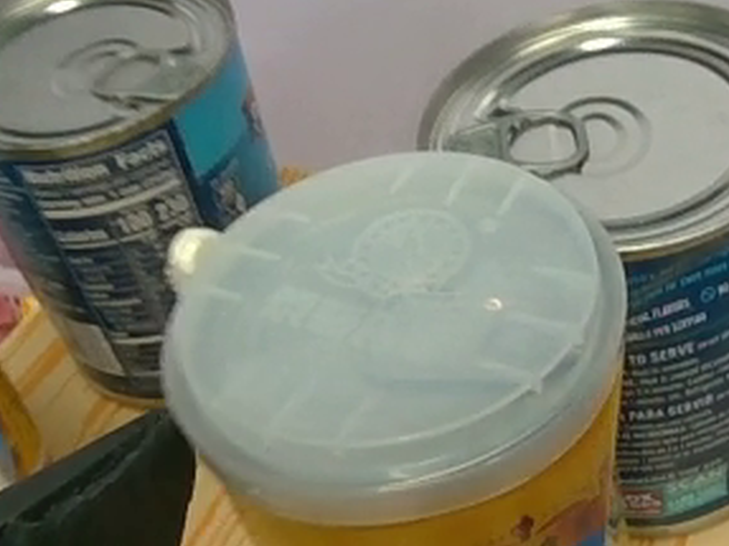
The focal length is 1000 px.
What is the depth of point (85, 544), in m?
0.108
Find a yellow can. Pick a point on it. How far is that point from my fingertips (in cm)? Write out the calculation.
Where the fingertips would meet: pixel (474, 428), depth ≈ 14.9 cm
Yellow can: pixel (394, 344), depth ≈ 13.1 cm
Forward = object depth - fingertip depth = 13.1 - 14.9 = -1.8 cm
Right of the fingertips ≈ -1.0 cm
Down from the fingertips ≈ -1.3 cm
Straight-line distance = √(forward² + right² + down²) = √((-1.8)² + (-1.0)² + (-1.3)²) = 2.4 cm
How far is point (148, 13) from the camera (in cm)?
27.8
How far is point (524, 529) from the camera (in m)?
0.132
